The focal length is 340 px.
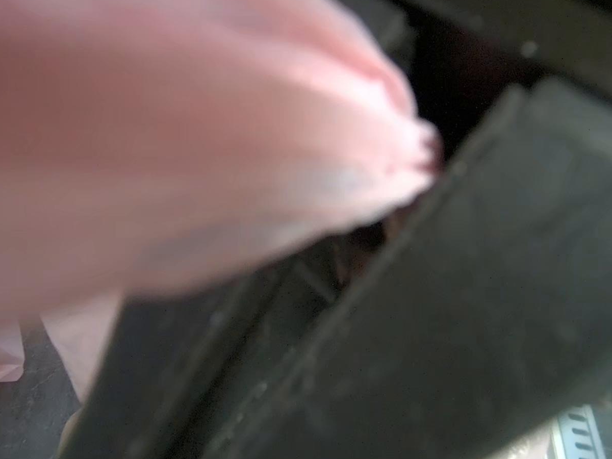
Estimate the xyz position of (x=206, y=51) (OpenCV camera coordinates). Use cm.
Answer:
(-0.9, -1.5, 3.1)

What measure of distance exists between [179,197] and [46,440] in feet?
1.025

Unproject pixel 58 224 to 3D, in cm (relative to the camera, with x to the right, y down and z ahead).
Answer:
(-2.4, -0.1, 3.6)

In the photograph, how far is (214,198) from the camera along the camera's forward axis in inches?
1.32

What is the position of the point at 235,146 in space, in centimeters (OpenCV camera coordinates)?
(-0.6, -0.7, 3.1)

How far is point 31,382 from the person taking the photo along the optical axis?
0.278 metres

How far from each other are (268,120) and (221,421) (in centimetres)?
3.1

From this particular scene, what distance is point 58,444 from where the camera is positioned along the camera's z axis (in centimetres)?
26.1

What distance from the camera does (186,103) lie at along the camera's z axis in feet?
0.099

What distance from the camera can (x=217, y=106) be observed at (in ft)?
0.098

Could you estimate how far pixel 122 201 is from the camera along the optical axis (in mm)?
35

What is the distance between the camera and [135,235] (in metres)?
0.036

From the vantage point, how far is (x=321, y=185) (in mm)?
32

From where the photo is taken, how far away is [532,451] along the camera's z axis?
27.8cm

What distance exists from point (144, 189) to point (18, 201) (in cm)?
1.2
